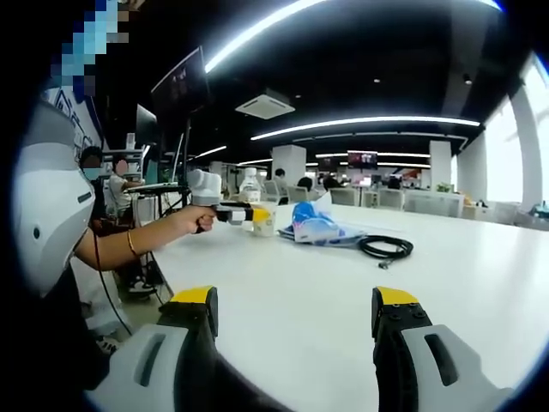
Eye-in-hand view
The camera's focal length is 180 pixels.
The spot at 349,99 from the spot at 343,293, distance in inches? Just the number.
168
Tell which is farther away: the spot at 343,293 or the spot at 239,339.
spot at 343,293
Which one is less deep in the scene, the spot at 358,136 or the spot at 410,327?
spot at 410,327
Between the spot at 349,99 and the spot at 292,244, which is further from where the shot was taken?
spot at 349,99
